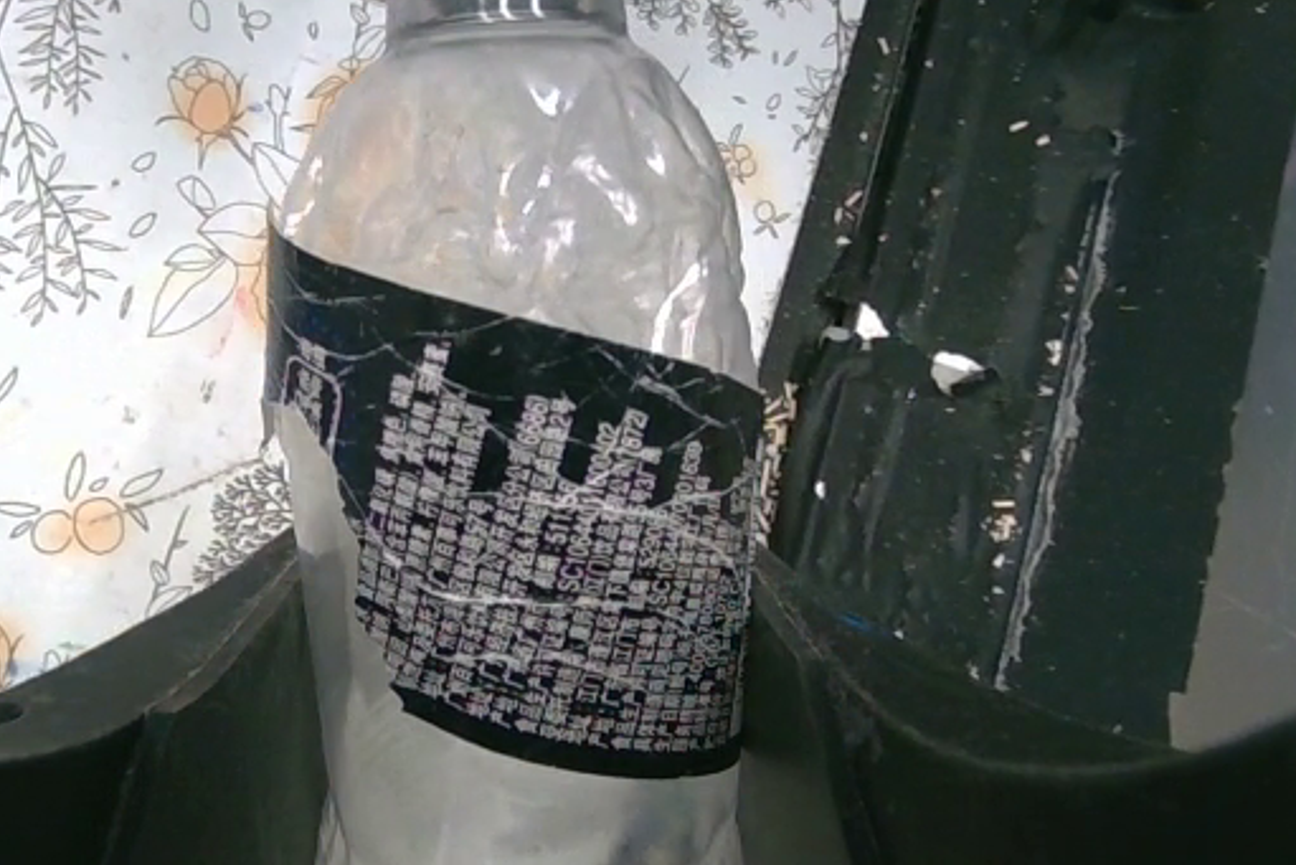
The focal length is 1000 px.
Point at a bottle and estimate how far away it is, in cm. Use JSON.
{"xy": [516, 402], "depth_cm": 8.7}
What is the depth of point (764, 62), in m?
0.267
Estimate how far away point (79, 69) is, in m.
0.236
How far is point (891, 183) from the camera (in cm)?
27.6
